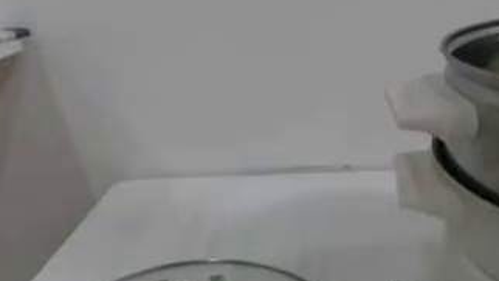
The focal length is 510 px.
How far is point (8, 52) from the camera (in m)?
0.638
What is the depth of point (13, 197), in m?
0.766
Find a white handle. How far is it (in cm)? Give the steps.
Position in the image: (431, 109)
Endpoints: (397, 124), (466, 101)
Size in pixels = sqrt((466 - 397)**2 + (124 - 101)**2) = 73 px
True size ~ 4.2 cm
Distance from the camera = focal length * true size / size in pixels = 510 * 4.2 / 73 = 29.3 cm
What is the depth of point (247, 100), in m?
0.679
